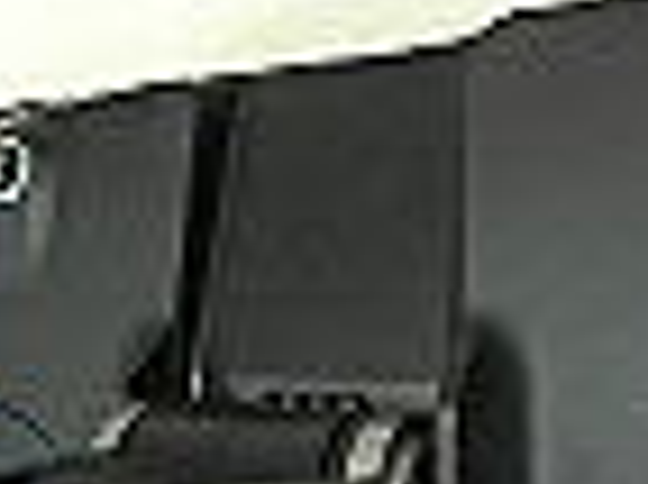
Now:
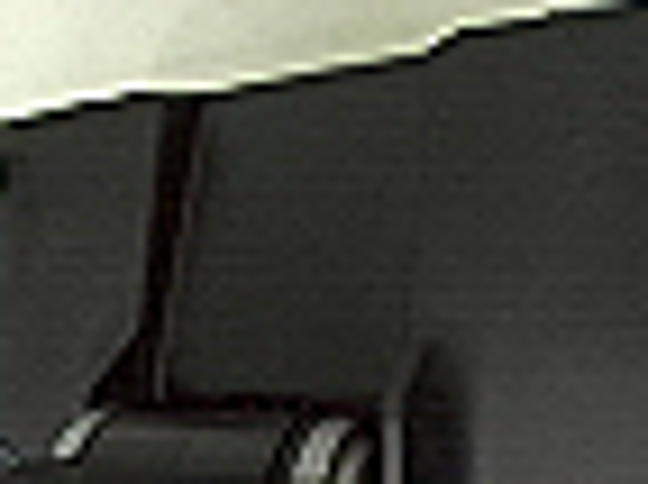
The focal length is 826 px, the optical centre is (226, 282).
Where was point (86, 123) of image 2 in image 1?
[119, 110]
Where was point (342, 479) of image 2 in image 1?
[397, 473]
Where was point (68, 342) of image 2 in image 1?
[103, 334]
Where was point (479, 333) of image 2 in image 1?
[536, 327]
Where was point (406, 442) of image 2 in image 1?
[461, 438]
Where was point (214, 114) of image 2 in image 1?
[250, 102]
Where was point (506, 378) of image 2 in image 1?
[566, 374]
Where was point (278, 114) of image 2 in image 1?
[317, 99]
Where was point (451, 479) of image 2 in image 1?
[508, 478]
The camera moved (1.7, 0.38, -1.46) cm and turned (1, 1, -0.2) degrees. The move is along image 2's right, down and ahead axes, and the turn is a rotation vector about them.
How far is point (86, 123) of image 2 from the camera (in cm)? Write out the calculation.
Same point in image 1: (119, 110)
Lens distortion: small
Without the rotation = (119, 110) rotated by (-1, -1, 0.2) degrees = (105, 124)
Shift in x = 105 − 86 = 19 px
Pixels from centre = 105 − 226 = -121 px
Depth = (focal length × move right − pixels from centre × move ahead) / shift = (826 × 1.7 − (-121) × (-1.46)) / 19 = (1404.2 − 176.66) / 19 = 1227.54 / 19 = 64.6 cm
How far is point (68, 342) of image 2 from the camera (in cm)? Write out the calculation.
Same point in image 1: (103, 334)
Lens distortion: small
Without the rotation = (103, 334) rotated by (-1, -1, 0.2) degrees = (88, 348)
Shift in x = 88 − 68 = 20 px
Pixels from centre = 88 − 226 = -138 px
Depth = (focal length × move right − pixels from centre × move ahead) / shift = (826 × 1.7 − (-138) × (-1.46)) / 20 = (1404.2 − 201.48) / 20 = 1202.72 / 20 = 60.1 cm
